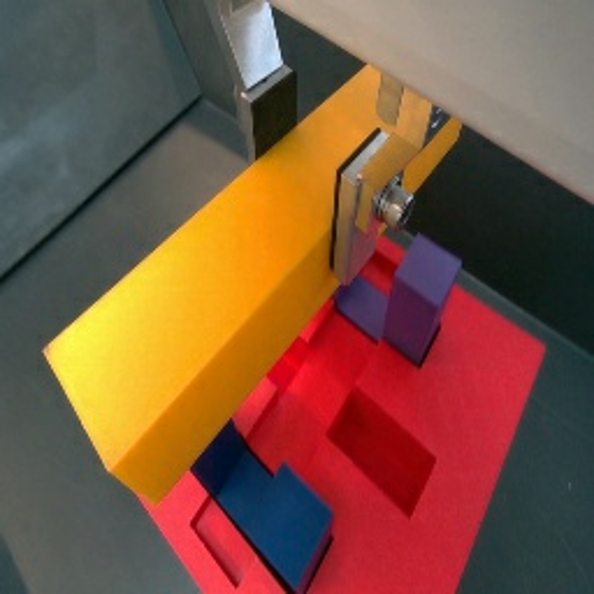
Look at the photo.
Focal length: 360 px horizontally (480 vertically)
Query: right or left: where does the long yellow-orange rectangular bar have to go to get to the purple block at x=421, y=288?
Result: right
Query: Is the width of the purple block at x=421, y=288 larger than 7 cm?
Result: no
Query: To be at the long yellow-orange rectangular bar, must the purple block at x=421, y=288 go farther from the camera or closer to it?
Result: closer
